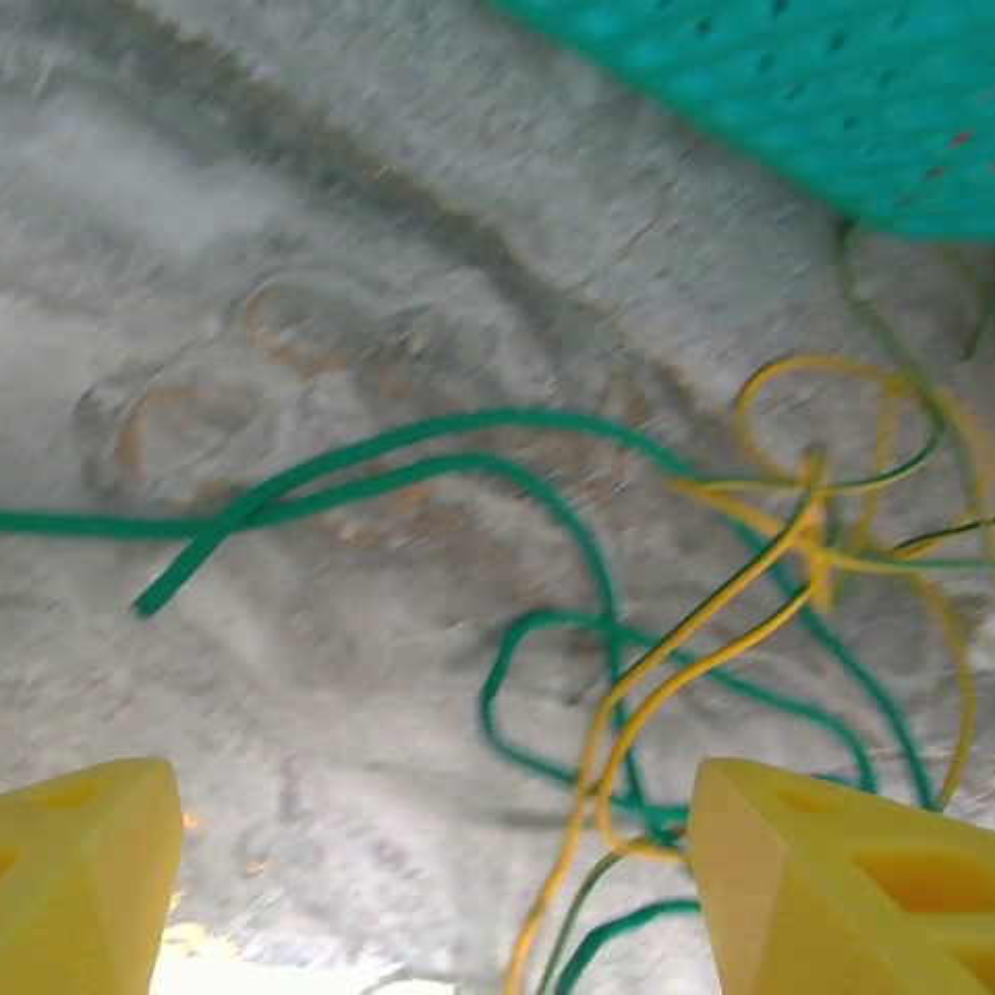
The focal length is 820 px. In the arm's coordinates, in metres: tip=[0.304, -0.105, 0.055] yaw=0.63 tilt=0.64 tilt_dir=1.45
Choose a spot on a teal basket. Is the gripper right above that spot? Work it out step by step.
Teal basket: at (921, 115)
Where the gripper would land: (314, 718)
Error right in the picture ≈ 0.081 m
Error up in the picture ≈ 0.093 m
Picture right, in the arm's axes = (cos(yaw), sin(yaw)) = (cos(0.63), sin(0.63)) = (0.808, 0.589)
Picture up, in the arm's axes = (-sin(yaw), cos(yaw)) = (-0.589, 0.808)
Move = error right × picture right + error up × picture up = 0.081 × (0.808, 0.589) + 0.093 × (-0.589, 0.808) = (0.011, 0.123) m
Goal = tip + move = (0.304, -0.105) + (0.011, 0.123) = (0.315, 0.018) m
Length of the move = √(0.011² + 0.123²) = 0.123 m
Lined up (within 0.02 m)? 0.123 ≥ 0.02, so no
